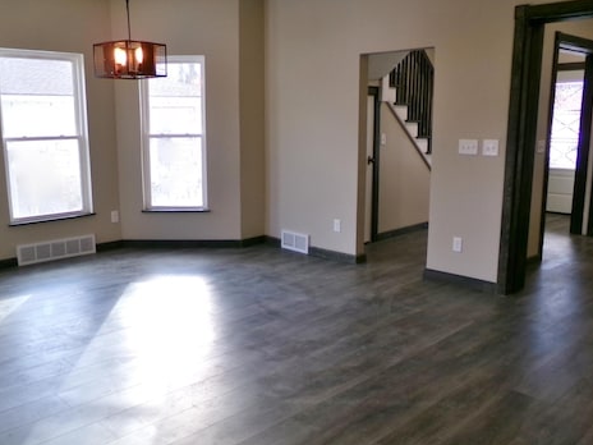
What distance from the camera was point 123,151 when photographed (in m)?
6.00

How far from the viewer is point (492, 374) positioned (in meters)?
3.22

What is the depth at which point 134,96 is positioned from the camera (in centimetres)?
589

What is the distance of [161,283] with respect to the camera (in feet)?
16.1

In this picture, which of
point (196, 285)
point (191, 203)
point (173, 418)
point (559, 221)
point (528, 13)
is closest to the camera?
point (173, 418)

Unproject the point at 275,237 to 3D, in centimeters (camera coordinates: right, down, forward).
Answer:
(-25, 17, 637)

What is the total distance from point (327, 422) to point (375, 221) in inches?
159

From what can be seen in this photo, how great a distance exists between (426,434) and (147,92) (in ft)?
15.5

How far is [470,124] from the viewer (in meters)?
4.56

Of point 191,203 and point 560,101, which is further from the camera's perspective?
point 560,101

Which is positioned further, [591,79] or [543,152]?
[591,79]

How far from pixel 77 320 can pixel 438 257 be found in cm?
310

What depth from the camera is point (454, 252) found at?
4825 mm

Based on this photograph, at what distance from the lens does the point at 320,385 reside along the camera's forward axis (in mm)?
3062

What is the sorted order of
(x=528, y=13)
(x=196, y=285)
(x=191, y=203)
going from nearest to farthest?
(x=528, y=13) → (x=196, y=285) → (x=191, y=203)

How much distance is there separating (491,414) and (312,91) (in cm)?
384

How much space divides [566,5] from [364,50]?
1811mm

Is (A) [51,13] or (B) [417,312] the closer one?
(B) [417,312]

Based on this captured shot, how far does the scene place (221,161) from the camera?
6.06 m

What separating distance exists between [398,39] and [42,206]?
13.0ft

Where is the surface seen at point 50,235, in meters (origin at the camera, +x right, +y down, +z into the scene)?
(-2.60, 0.14, 5.63)

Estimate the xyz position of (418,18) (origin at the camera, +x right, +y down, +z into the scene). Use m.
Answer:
(1.07, -1.80, 4.74)

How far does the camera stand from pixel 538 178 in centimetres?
529
